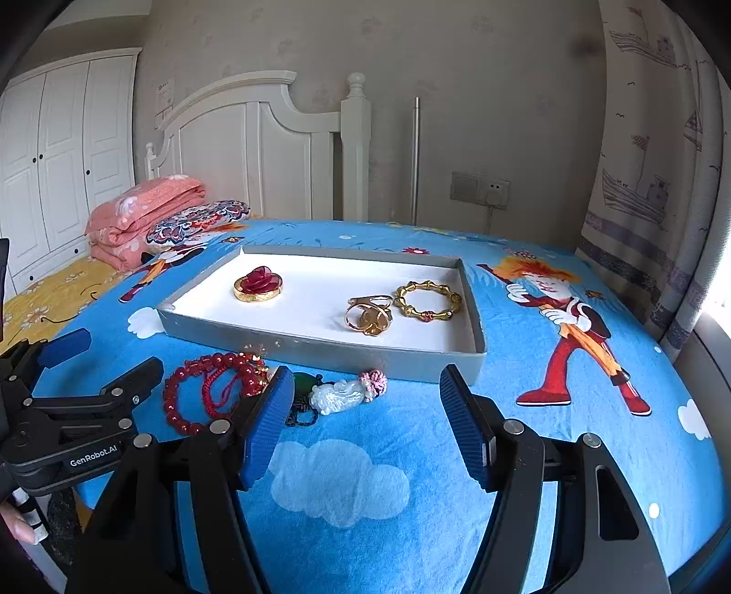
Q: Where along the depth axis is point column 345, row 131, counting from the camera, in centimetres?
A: Roughly 74.1 cm.
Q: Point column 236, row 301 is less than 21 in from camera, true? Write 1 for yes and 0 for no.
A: 1
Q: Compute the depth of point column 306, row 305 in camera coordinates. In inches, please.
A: Its depth is about 11.0 in.
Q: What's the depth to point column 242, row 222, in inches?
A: The camera is 22.0 in from point column 242, row 222.
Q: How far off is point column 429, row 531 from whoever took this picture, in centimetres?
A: Its depth is about 10.5 cm.
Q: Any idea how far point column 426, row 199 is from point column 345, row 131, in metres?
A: Roughly 0.326 m.
